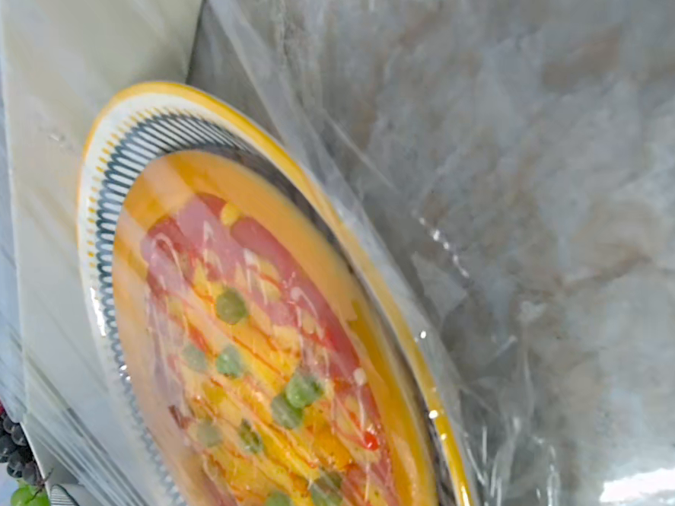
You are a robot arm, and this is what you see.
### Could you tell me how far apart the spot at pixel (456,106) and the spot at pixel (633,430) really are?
Roughly 81 millimetres in a straight line.

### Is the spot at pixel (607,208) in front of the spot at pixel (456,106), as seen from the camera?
yes

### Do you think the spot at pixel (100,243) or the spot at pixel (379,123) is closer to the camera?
The spot at pixel (379,123) is closest.

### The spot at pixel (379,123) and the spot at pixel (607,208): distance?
They're about 66 millimetres apart.

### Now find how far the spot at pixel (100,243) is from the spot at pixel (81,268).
I'd say 26 millimetres.

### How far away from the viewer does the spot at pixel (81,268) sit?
Depth: 259 millimetres.

